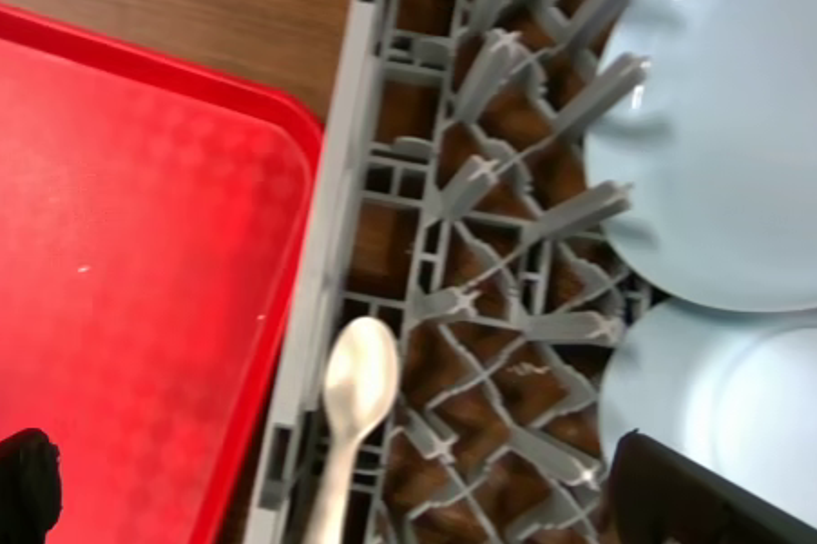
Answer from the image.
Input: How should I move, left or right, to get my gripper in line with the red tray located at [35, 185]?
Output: Hmm, left.
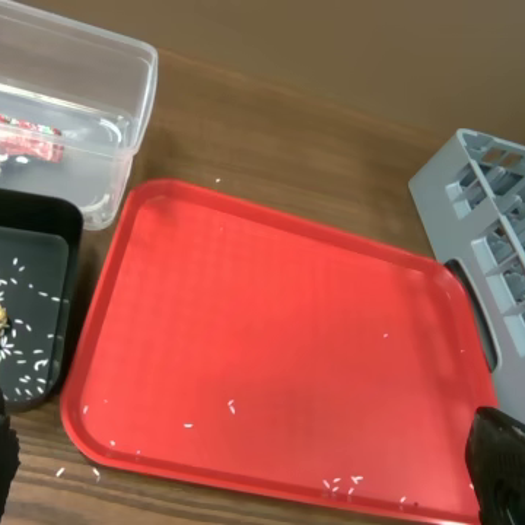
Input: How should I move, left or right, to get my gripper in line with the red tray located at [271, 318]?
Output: Hmm, right.
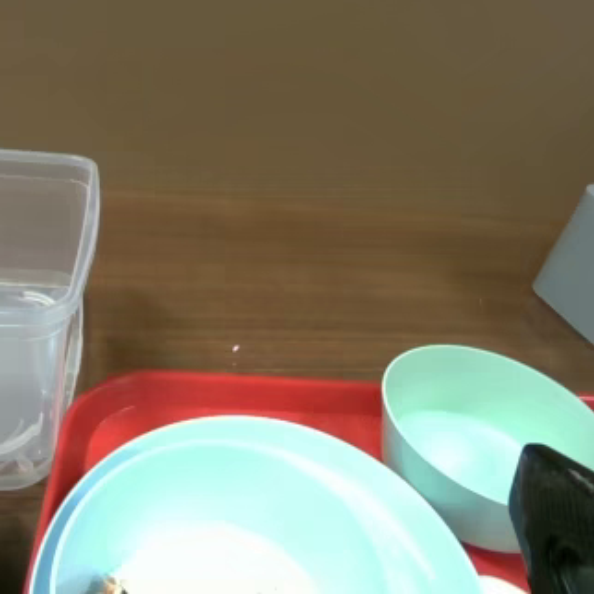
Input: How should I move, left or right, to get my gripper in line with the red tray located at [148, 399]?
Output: Hmm, left.
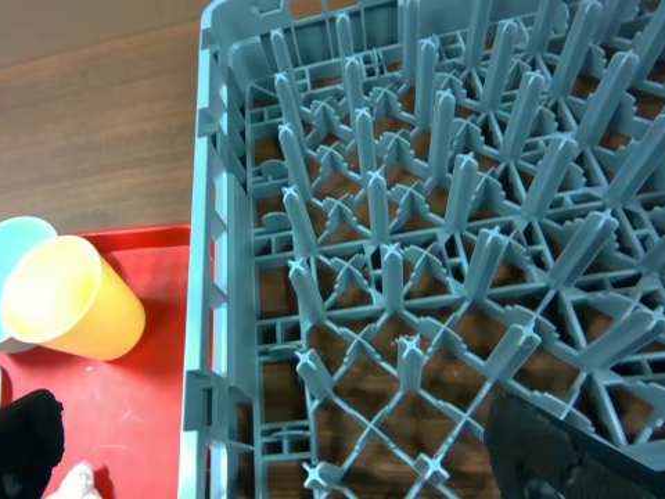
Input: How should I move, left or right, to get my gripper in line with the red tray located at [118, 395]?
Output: Hmm, left.
